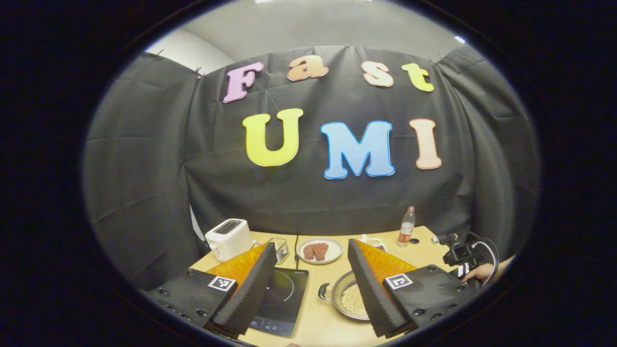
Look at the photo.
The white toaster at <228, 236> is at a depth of 546 mm.
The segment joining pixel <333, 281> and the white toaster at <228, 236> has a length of 476 mm.
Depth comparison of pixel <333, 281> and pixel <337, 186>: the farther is pixel <337, 186>.
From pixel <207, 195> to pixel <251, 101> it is 768 mm.
